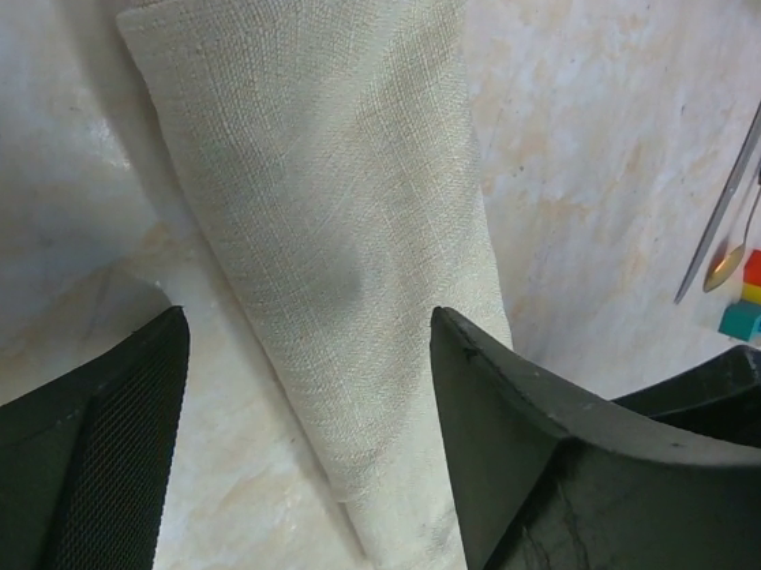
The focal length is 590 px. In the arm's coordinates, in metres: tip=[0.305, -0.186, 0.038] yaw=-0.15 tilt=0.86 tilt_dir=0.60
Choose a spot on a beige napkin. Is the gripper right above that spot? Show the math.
Beige napkin: pixel (293, 34)
Where the gripper would land: (289, 313)
Error right in the picture ≈ -0.009 m
Error up in the picture ≈ 0.068 m
Picture right, in the arm's axes = (cos(yaw), sin(yaw)) = (cos(-0.15), sin(-0.15)) = (0.989, -0.149)
Picture up, in the arm's axes = (-sin(yaw), cos(yaw)) = (0.149, 0.989)
Move = error right × picture right + error up × picture up = -0.009 × (0.989, -0.149) + 0.068 × (0.149, 0.989) = (0.001, 0.069) m
New position = tip + move = (0.305, -0.186) + (0.001, 0.069) = (0.306, -0.117) m
Length of the move = √(0.001² + 0.069²) = 0.069 m
Lined up (within 0.02 m)? 0.069 ≥ 0.02, so no
